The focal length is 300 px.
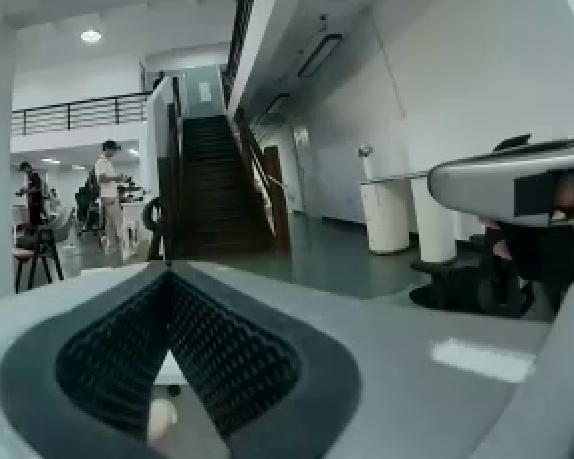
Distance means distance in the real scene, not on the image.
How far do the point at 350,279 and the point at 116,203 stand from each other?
113.35 inches

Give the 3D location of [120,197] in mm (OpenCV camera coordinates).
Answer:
(-2141, -314, 3569)

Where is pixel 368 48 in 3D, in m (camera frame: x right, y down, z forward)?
(1.056, -1.900, 3.137)

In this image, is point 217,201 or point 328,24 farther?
point 217,201

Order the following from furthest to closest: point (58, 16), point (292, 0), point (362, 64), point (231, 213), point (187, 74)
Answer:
point (187, 74), point (231, 213), point (362, 64), point (292, 0), point (58, 16)

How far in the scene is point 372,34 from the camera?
2993 millimetres

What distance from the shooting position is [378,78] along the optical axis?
10.431ft

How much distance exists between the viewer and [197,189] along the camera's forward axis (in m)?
4.47

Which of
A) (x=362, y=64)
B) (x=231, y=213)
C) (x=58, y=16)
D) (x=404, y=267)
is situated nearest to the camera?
(x=58, y=16)

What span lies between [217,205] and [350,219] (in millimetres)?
1870

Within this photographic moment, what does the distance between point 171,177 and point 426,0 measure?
3.31m

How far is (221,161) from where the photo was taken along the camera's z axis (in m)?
4.84

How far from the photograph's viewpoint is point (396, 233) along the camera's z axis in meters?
3.17

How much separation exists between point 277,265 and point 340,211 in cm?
184.2

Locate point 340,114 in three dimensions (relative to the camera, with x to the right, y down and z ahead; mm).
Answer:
(789, -1482, 4052)

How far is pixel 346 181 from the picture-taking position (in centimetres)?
439.4

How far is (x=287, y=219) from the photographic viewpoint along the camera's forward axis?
12.218 feet

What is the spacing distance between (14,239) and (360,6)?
4.14 meters

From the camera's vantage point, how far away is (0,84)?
1257mm

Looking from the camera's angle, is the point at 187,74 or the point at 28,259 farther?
the point at 187,74

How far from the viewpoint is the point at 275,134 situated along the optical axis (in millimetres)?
4997

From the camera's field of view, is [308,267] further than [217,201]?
No

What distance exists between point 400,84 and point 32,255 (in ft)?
11.89
